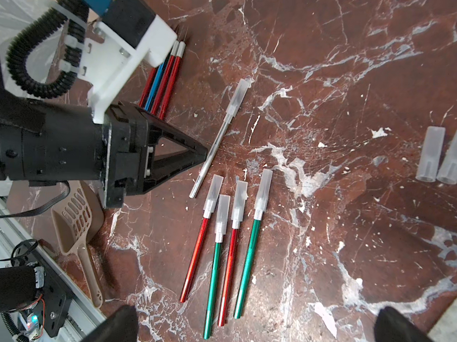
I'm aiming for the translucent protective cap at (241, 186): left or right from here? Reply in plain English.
In this image, the translucent protective cap at (241, 186) sits on the gripper's left.
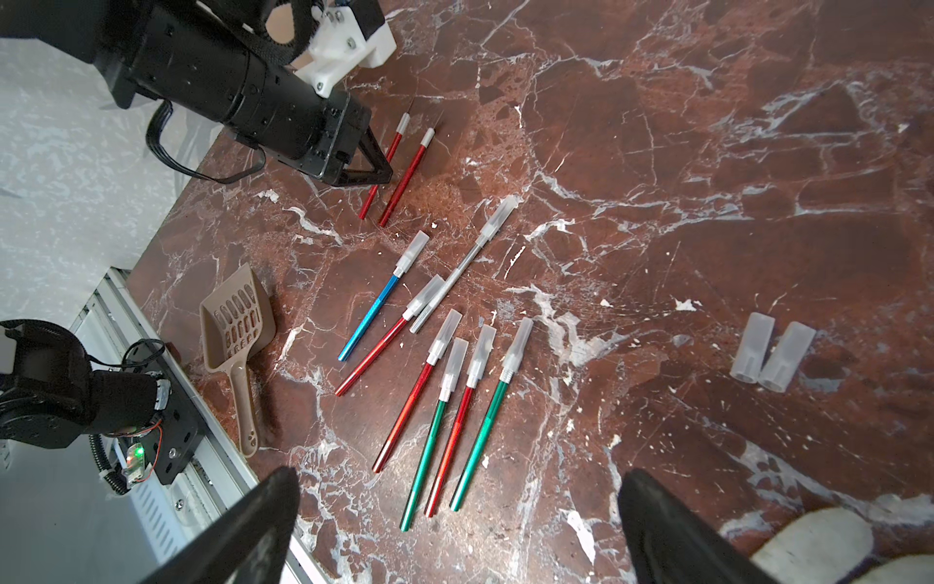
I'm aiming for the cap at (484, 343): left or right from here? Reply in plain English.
In this image, the cap at (484, 343) sits on the gripper's right.
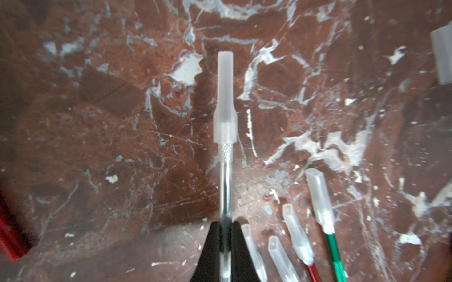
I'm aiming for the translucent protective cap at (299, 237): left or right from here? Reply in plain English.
In this image, the translucent protective cap at (299, 237) sits on the gripper's right.
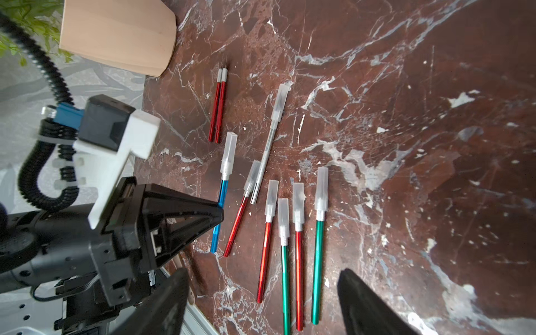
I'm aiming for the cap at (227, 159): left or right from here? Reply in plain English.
In this image, the cap at (227, 159) sits on the gripper's left.
